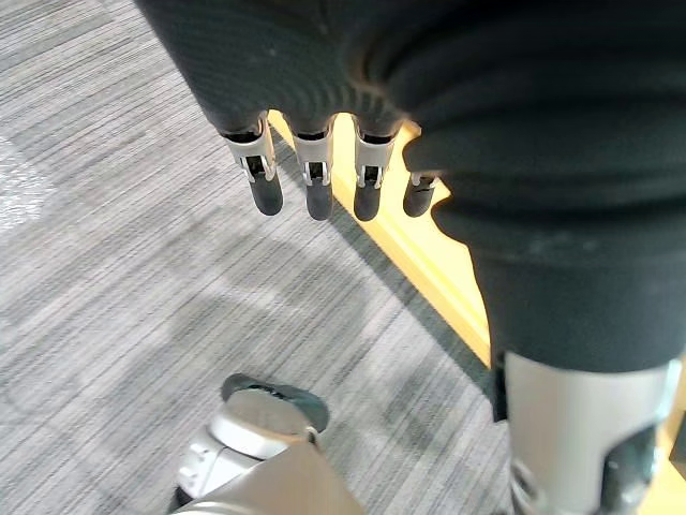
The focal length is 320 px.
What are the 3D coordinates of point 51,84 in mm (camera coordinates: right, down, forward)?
(-517, -317, 542)

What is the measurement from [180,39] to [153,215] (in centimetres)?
55.8

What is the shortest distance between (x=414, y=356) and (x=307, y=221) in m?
0.322

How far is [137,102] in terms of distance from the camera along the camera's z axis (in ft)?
1.887

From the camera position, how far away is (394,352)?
0.589 meters

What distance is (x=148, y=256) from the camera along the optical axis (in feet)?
1.698

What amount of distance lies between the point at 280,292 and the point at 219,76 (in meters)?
0.497

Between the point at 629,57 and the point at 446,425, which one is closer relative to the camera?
the point at 629,57

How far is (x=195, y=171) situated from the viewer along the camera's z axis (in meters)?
0.572

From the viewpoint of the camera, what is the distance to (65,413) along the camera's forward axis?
446 millimetres

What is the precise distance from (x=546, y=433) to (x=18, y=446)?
0.644 m

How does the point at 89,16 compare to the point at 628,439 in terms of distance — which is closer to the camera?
the point at 628,439

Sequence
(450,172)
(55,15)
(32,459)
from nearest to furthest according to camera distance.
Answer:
(450,172), (32,459), (55,15)

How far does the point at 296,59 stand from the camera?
68mm

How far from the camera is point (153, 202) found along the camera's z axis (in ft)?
1.772

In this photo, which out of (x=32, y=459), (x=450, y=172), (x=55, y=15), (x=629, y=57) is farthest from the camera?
(x=55, y=15)

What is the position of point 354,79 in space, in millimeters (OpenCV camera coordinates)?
(0, -41, 69)

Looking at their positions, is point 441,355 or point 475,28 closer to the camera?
point 475,28

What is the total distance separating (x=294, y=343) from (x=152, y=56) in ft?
1.976

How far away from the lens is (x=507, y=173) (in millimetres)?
52

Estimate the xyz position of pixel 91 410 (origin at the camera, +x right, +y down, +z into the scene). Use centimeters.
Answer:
(-37.2, 20.2, 45.5)

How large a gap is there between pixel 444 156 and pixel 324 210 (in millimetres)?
133

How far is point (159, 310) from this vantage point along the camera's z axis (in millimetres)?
503
